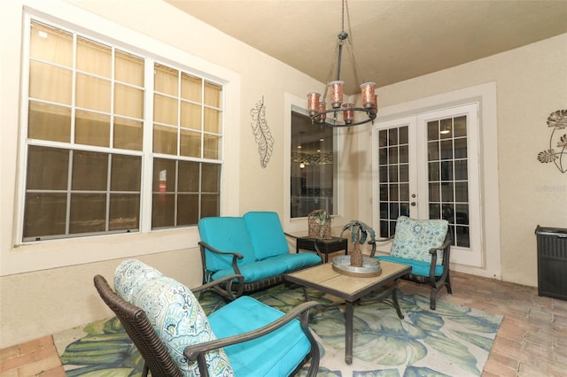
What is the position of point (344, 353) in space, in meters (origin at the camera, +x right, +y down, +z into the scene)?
(0.46, 1.25, 1.94)

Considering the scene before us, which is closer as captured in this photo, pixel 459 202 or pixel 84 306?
pixel 84 306

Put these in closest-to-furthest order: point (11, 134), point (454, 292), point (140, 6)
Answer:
point (11, 134)
point (140, 6)
point (454, 292)

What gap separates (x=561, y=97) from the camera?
3.30 metres

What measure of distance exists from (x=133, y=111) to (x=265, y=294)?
2.53m

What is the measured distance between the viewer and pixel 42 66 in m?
2.22

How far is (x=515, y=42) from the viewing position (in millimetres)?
3480

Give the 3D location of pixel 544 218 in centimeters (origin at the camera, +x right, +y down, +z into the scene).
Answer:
(346, 39, 339)

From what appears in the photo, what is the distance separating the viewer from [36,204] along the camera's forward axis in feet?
7.19

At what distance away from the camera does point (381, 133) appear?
5109 millimetres

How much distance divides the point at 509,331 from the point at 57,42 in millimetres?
4819

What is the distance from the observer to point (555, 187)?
3326 mm

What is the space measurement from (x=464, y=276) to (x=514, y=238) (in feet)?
2.80

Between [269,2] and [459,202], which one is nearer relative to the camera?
[269,2]

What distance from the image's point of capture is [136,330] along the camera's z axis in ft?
3.00

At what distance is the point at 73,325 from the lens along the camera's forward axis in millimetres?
2262

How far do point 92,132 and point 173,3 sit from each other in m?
1.67

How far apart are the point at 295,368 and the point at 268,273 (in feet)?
4.50

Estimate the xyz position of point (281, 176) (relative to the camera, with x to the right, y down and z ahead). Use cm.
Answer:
(-4, -19, 405)

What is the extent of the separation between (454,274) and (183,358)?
4.32 m

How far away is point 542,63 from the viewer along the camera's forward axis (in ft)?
11.3

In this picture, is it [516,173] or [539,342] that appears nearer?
[539,342]

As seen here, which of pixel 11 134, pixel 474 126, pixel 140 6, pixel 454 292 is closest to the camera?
pixel 11 134
